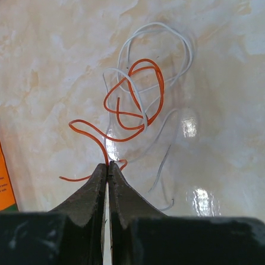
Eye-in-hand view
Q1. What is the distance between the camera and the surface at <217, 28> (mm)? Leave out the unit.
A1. 177

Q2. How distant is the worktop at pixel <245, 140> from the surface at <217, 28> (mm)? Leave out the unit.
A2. 84

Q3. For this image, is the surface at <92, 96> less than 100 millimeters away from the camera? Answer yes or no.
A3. no

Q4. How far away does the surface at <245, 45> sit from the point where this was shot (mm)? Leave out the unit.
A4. 170

